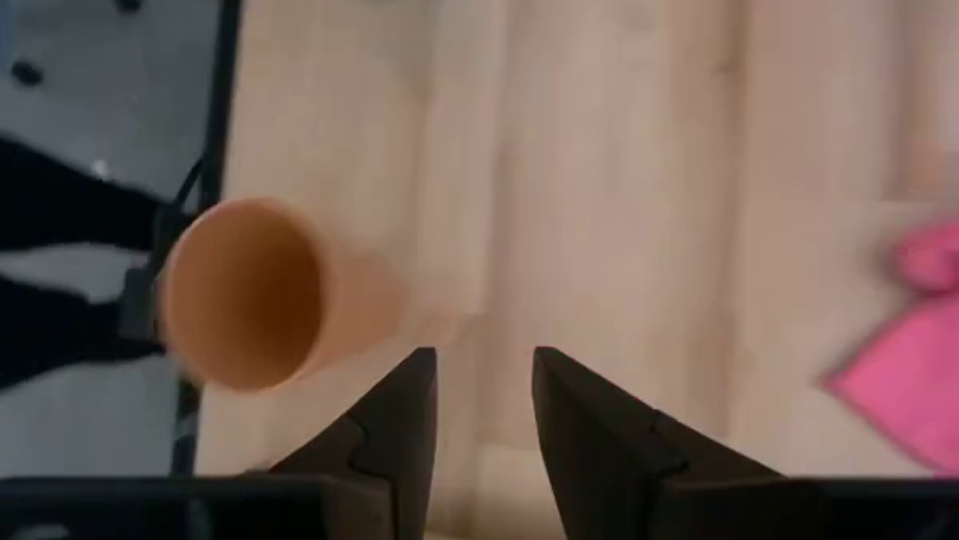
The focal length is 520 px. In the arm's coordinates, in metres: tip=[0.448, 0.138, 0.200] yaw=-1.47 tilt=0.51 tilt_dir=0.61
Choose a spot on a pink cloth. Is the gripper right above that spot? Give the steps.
Pink cloth: pixel (897, 384)
Where the gripper would land: (553, 339)
Error right in the picture ≈ 0.170 m
Error up in the picture ≈ -0.021 m
Picture right, in the arm's axes = (cos(yaw), sin(yaw)) = (cos(-1.47), sin(-1.47)) = (0.101, -0.995)
Picture up, in the arm's axes = (-sin(yaw), cos(yaw)) = (0.995, 0.101)
Move = error right × picture right + error up × picture up = 0.170 × (0.101, -0.995) + (-0.021) × (0.995, 0.101) = (-0.004, -0.171) m
Target = tip + move = (0.448, 0.138) + (-0.004, -0.171) = (0.444, -0.033) m
Distance to move = √((-0.004)² + (-0.171)²) = 0.171 m
Lined up (within 0.02 m)? 0.171 ≥ 0.02, so no
